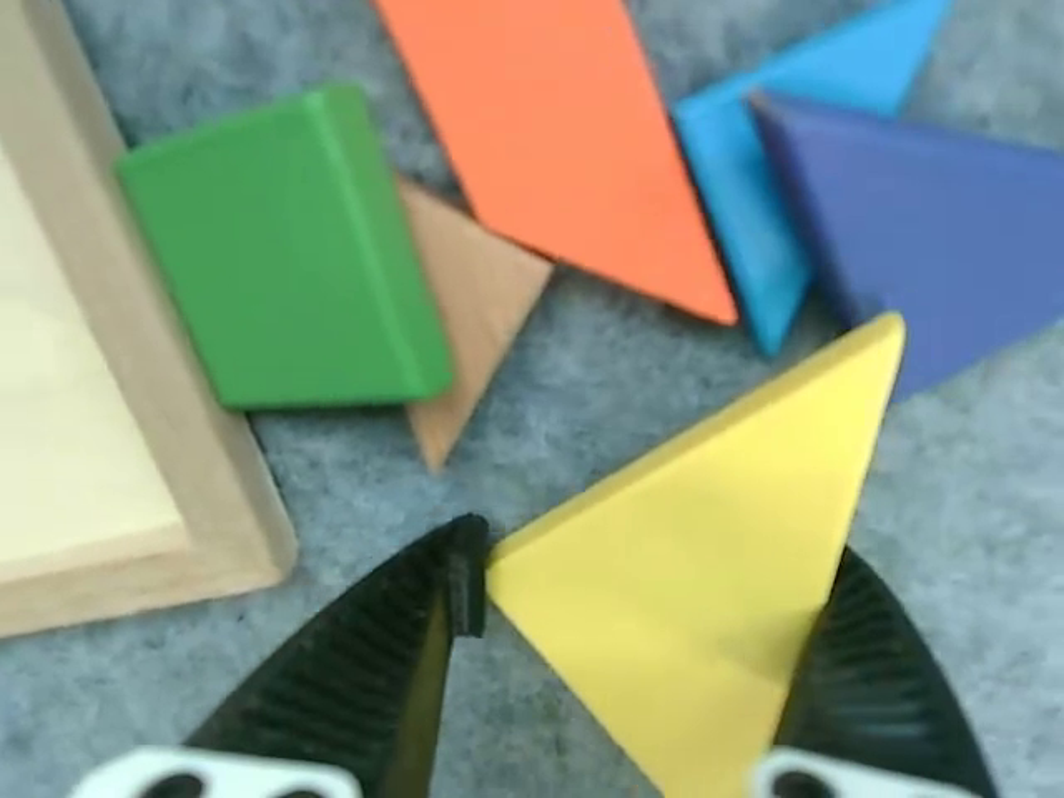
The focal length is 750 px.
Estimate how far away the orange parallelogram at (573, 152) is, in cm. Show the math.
Physical size ≈ 2.5 cm
Edge pixels: (471, 201), (664, 110)
Size in pixels = √((664 - 471)² + (201 - 110)²) = 213 px
Distance from the camera = focal length × physical size / size in pixels = 750 × 2.5 / 213 = 8.8 cm
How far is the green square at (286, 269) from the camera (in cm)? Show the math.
Physical size ≈ 3.5 cm
Edge pixels: (236, 117), (331, 404)
Size in pixels = √((331 - 236)² + (404 - 117)²) = 302 px
Distance from the camera = focal length × physical size / size in pixels = 750 × 3.5 / 302 = 8.7 cm
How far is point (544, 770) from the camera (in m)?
0.14
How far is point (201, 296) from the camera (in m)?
0.10
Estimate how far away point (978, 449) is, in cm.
11.1
